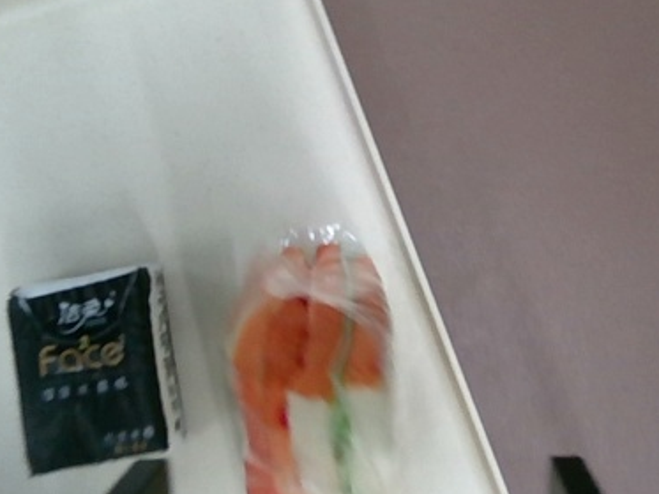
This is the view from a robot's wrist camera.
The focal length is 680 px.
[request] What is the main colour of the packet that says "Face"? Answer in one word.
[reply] Black
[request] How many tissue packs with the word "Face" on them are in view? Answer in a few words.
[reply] Just one
[request] Tell me which of the tray @ (11, 126) and the spot @ (311, 426) is more distant from the lens.
[reply] I'd go with the tray.
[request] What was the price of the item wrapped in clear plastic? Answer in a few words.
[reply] Can't tell from the photo
[request] distance the tray @ (11, 126) and the spot @ (311, 426)
Use centimetres. No need to be exact.
[reply] I get 21 cm.
[request] If I drew a straight line from the surface at (198, 233) to the surface at (483, 260), how long would it be in centimetres? No need to be exact.
[reply] I get 13 cm.
